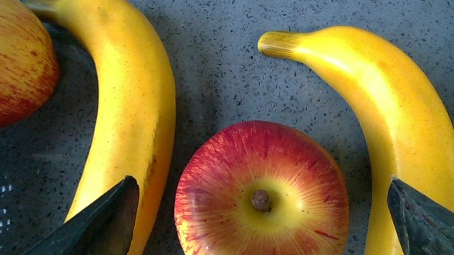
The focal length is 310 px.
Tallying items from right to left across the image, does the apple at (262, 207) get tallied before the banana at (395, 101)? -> no
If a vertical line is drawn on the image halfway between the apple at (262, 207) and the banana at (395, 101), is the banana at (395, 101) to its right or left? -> right
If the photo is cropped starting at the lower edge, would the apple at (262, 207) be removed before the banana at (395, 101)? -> yes
